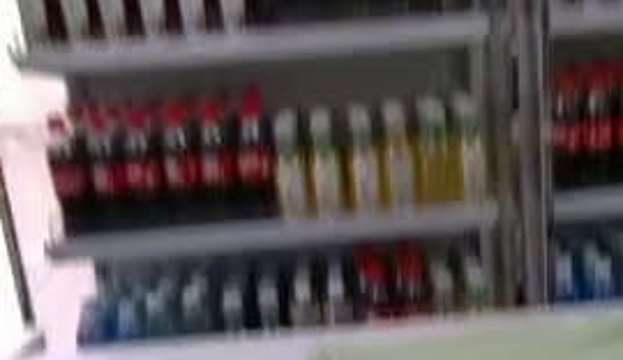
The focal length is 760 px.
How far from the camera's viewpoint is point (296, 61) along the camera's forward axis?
1.78 meters

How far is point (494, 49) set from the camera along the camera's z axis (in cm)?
144.9

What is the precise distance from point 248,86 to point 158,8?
324mm

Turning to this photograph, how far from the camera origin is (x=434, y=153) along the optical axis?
1.51 metres

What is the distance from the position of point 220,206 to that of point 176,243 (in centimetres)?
11.4

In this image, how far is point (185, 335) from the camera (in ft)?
5.10

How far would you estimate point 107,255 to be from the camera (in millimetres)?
1518

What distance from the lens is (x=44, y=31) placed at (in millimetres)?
1522

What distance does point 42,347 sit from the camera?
80.4 cm

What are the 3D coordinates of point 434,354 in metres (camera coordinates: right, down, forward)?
(0.108, 0.152, 0.648)

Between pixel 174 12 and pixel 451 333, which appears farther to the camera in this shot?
pixel 174 12

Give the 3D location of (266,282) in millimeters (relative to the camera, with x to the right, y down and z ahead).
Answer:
(-95, 224, 1653)

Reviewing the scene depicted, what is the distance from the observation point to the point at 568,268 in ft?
5.02

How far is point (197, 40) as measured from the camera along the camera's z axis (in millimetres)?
1484

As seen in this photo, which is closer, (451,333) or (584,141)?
(451,333)

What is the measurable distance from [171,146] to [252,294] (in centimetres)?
35.9

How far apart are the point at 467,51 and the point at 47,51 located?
2.924ft

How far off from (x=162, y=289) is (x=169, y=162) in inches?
10.85

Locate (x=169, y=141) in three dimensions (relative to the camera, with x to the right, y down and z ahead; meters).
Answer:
(-0.267, -0.067, 1.516)

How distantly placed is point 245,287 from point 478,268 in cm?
50.0
